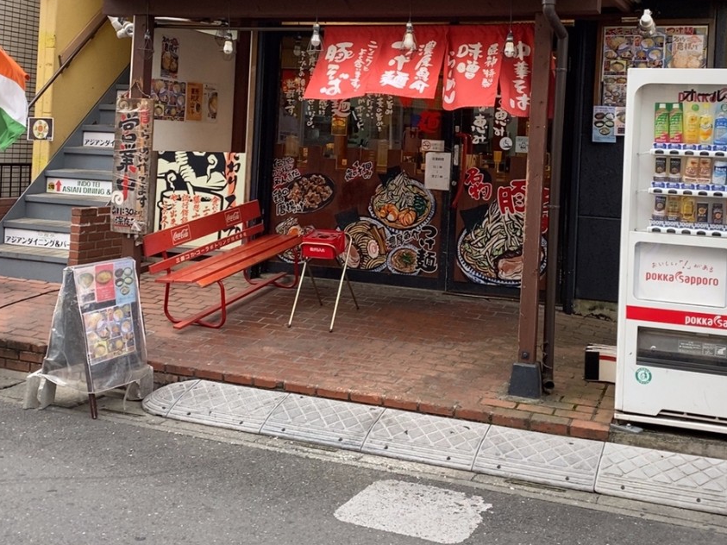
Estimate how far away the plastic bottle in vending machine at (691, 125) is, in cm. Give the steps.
Endpoints: (691, 102), (691, 144)
True span ~ 30.1 cm
Span in the image = 144 - 102 = 42 px
Focal length ~ 810 px
Depth = focal length * true span / span in the image = 810 * 30.1 / 42 = 580.5 cm
